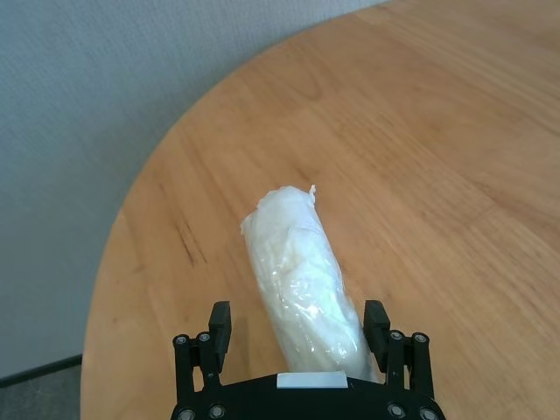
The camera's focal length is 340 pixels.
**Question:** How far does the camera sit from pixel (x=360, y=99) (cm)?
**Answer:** approximately 30.3 cm

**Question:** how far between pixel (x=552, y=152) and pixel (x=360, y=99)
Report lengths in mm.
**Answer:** approximately 148 mm

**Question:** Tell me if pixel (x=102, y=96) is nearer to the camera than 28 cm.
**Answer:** no

